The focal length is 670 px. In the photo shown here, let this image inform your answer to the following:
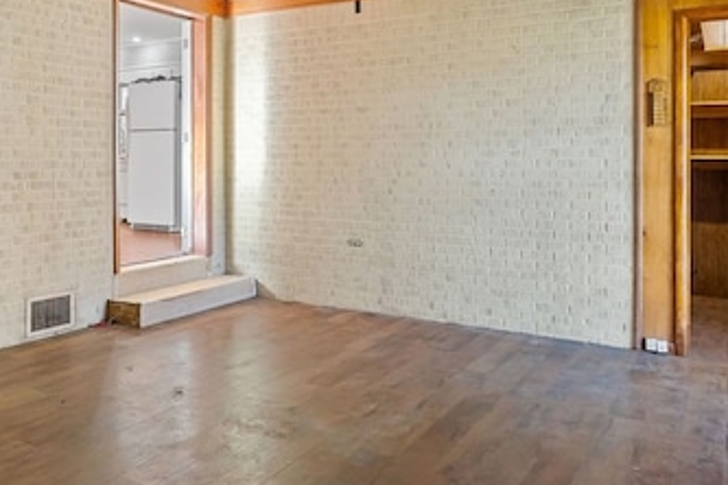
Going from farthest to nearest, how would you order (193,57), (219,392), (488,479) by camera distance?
(193,57)
(219,392)
(488,479)

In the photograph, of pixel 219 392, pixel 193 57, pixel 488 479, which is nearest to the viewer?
pixel 488 479

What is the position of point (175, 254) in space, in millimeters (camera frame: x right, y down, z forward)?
(-1858, 102, 6560)

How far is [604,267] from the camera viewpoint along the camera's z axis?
194 inches

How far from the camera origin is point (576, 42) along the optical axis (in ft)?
15.9

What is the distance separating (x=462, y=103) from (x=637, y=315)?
2.01 meters

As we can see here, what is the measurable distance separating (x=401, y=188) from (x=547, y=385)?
86.4 inches

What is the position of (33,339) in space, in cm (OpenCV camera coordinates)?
(-239, 69, 483)

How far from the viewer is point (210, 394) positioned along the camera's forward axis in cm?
384

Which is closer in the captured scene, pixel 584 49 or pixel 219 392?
pixel 219 392

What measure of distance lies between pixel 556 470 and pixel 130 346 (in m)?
3.04

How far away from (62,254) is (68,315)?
0.47 m

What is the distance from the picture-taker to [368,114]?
580 centimetres

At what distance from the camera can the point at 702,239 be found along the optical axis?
6663 millimetres

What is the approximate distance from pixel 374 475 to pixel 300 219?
3585mm

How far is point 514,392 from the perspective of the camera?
3.98m

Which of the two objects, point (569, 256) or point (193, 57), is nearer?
point (569, 256)

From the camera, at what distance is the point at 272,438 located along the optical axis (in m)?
3.26

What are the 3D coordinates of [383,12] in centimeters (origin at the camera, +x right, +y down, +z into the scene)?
(17, -200, 563)

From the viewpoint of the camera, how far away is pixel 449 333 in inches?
208

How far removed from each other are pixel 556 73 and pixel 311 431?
3.18m

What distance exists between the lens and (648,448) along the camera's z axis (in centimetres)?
324

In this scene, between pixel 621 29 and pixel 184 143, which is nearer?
pixel 621 29
